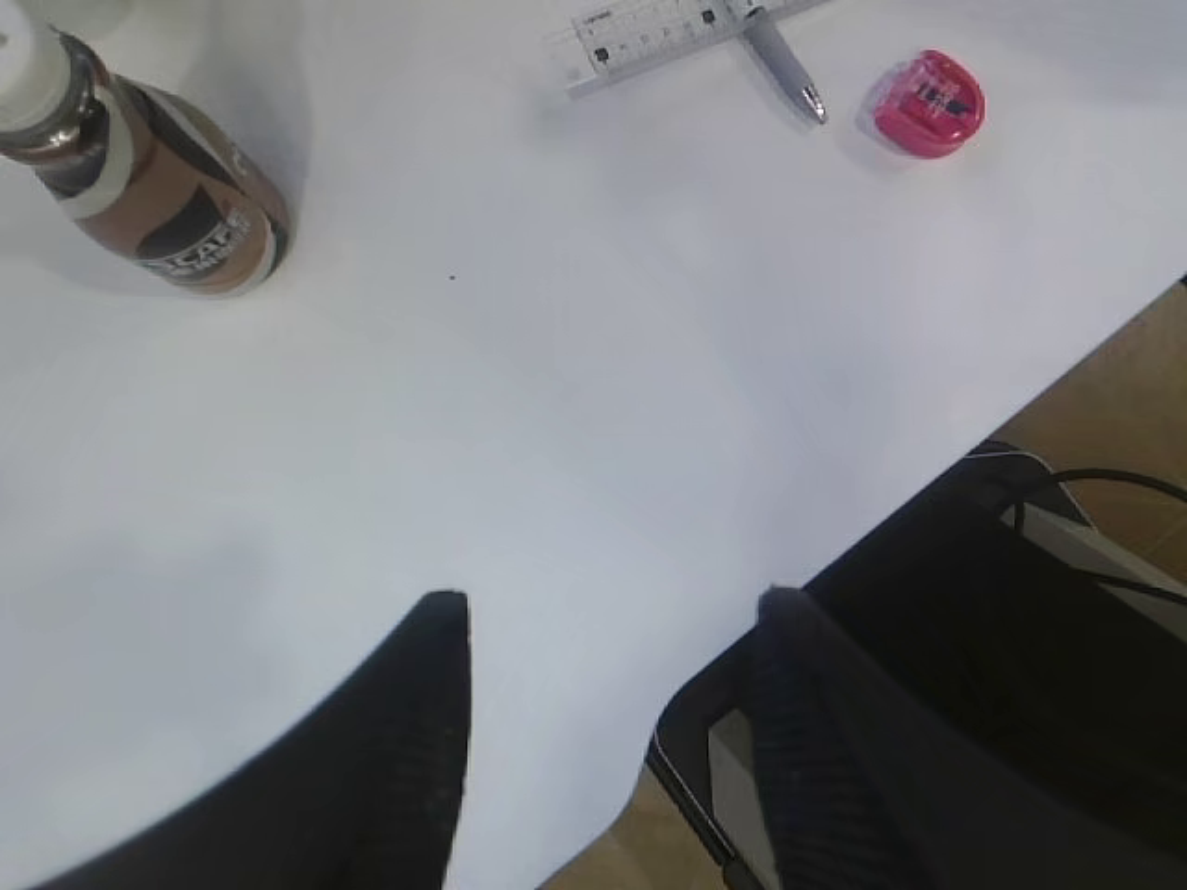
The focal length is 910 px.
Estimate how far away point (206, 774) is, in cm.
37.0
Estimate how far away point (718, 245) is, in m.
0.393
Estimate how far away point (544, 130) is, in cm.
39.6
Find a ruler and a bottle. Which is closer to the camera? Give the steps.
Ruler: pixel (624, 38), depth ≈ 40.0 cm
Bottle: pixel (134, 162), depth ≈ 27.4 cm
Depths: 27.4 < 40.0
Closer to the camera: bottle
